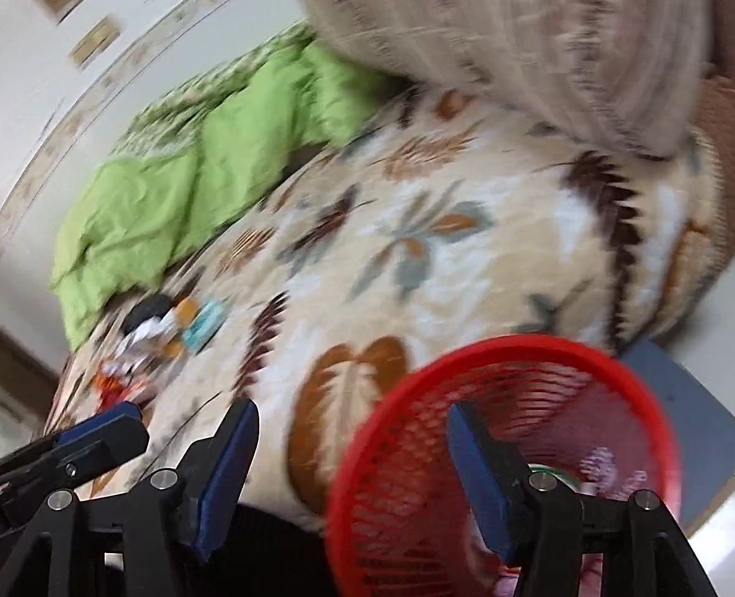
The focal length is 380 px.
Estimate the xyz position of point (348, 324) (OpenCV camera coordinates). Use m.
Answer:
(-0.017, 0.024, 0.347)

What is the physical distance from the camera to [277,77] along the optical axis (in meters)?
0.74

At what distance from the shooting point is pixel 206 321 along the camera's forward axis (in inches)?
19.87

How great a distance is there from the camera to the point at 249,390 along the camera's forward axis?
0.36 metres

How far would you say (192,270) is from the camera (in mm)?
740

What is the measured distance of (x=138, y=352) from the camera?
509 millimetres

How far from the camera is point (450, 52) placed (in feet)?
1.43

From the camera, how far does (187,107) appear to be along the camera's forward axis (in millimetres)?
859

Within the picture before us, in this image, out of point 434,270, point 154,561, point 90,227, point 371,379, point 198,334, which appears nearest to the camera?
point 154,561

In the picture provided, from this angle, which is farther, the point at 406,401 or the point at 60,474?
the point at 406,401

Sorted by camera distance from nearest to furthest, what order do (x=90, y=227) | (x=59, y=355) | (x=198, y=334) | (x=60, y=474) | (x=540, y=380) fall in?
(x=60, y=474) → (x=540, y=380) → (x=198, y=334) → (x=90, y=227) → (x=59, y=355)

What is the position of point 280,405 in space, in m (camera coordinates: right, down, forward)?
(-0.078, 0.096, 0.327)

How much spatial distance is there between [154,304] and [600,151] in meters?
0.70

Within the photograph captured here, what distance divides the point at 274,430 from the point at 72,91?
4.053ft

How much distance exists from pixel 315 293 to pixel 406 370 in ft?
0.54

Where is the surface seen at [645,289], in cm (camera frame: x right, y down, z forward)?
(25.6, -0.9, 28.1)

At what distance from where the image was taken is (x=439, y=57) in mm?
472

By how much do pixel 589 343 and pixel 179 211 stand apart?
83.3 cm

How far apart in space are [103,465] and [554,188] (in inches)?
15.33

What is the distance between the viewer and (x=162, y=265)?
791 mm

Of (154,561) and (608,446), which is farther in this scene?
(608,446)

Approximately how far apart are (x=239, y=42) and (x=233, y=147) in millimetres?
452

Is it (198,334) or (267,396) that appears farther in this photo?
(198,334)
